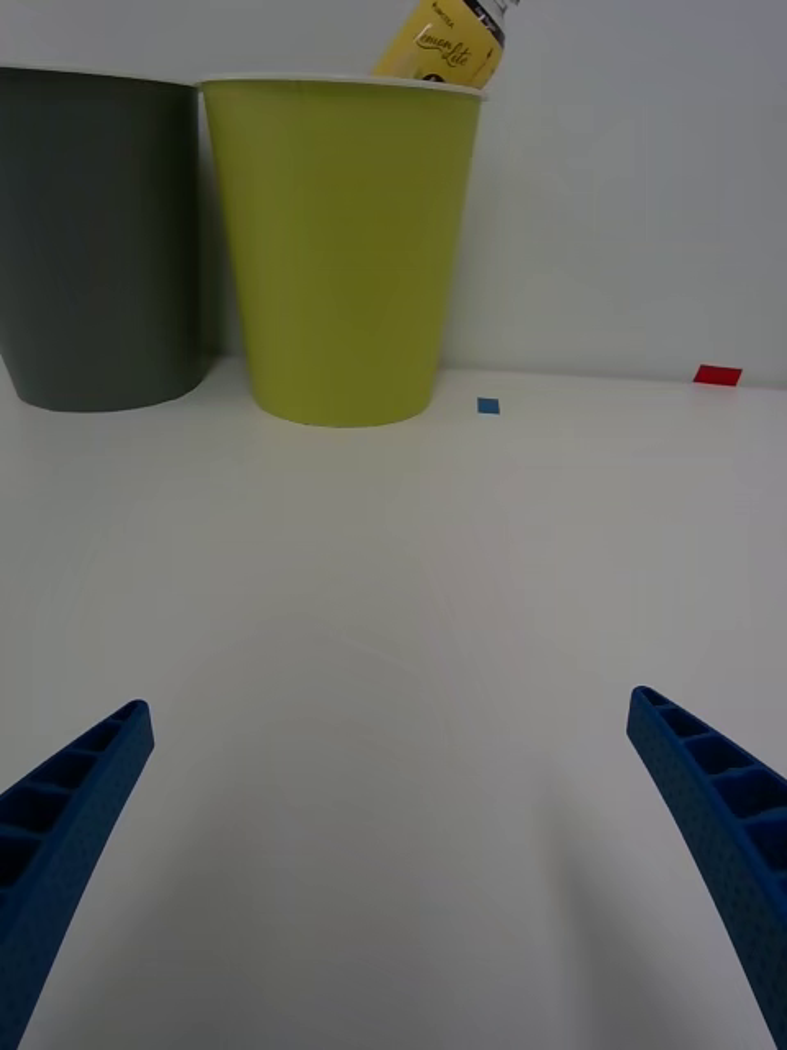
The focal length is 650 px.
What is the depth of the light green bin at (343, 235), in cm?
42.7
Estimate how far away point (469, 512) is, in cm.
40.4
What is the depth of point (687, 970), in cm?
18.2
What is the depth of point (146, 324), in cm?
50.1
